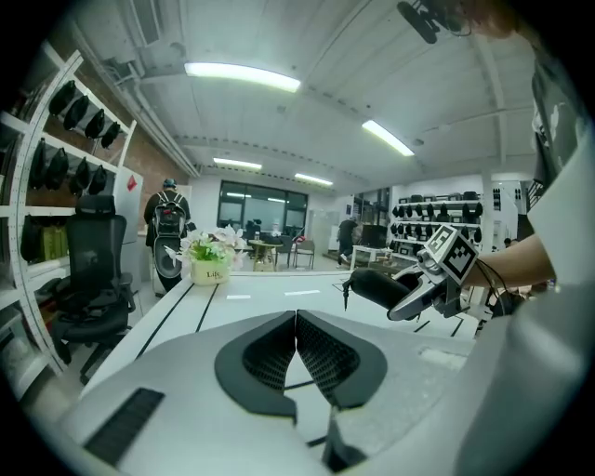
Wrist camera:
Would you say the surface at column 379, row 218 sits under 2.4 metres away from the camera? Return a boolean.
False

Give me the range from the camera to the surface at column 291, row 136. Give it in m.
2.50

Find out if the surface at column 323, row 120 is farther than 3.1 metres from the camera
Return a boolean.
False

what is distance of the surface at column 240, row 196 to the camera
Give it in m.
4.35

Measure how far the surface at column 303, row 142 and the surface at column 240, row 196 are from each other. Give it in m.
2.69

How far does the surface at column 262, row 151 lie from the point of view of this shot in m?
3.03

